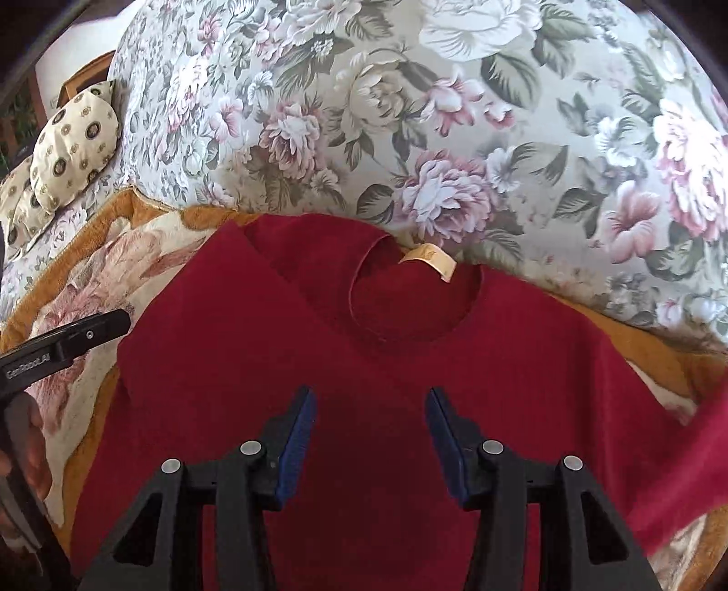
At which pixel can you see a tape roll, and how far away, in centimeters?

no tape roll in view

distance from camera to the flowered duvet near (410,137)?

around 17.7 centimetres

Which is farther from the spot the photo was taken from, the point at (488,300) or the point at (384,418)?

the point at (488,300)

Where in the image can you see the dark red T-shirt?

(319,344)

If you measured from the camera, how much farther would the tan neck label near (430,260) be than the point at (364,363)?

around 4.8 centimetres

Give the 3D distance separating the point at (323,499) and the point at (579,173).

around 25.4 centimetres

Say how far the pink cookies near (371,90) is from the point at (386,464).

not visible

